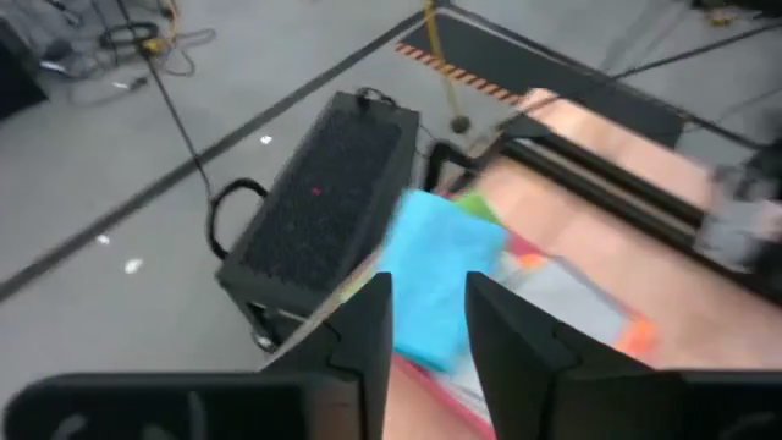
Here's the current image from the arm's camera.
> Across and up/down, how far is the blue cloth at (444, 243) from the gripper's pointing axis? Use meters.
Right 0.037 meters, then down 0.095 meters
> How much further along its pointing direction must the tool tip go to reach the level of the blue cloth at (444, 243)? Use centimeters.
Around 26.0 centimeters
